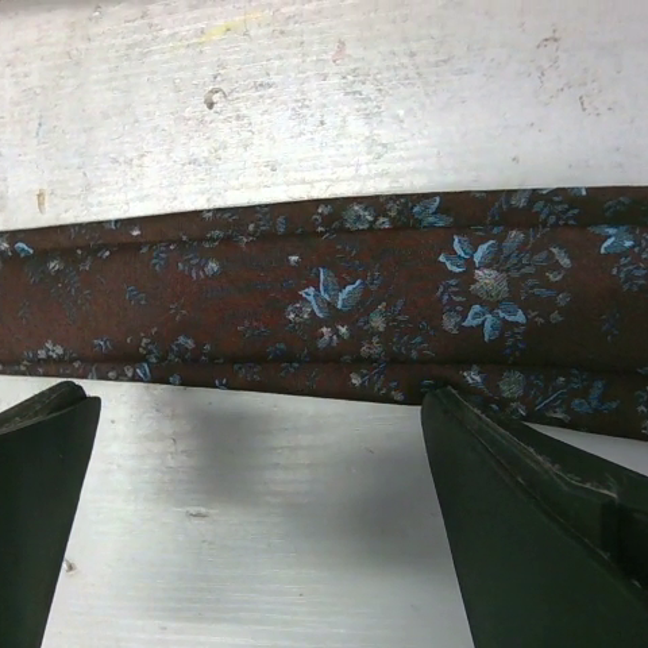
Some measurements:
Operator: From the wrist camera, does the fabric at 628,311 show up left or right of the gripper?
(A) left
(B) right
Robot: B
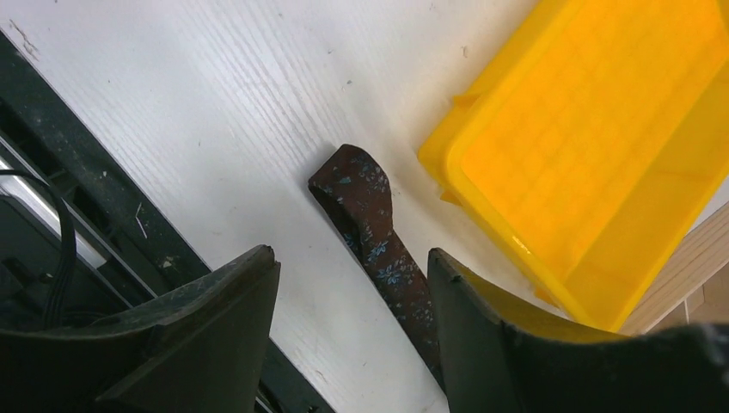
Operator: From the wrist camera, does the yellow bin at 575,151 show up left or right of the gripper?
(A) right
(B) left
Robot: A
